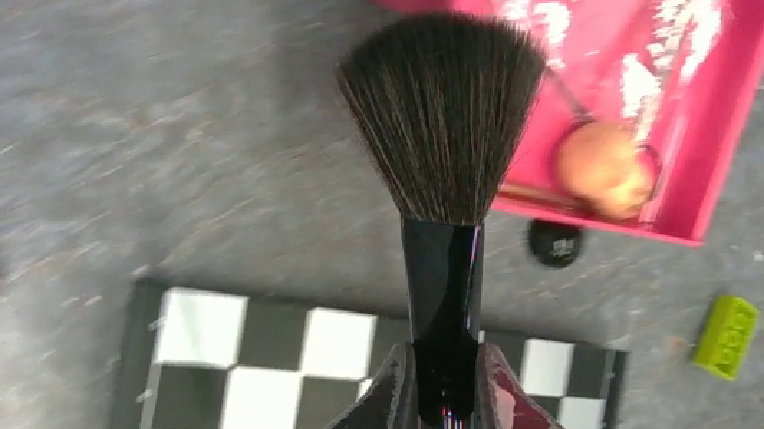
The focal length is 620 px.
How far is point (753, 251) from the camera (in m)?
0.552
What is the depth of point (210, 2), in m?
0.333
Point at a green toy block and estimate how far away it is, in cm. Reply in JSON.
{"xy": [730, 324], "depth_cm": 51.6}
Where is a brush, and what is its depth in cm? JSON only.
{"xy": [438, 78], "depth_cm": 10.7}
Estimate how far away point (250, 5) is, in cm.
34.2
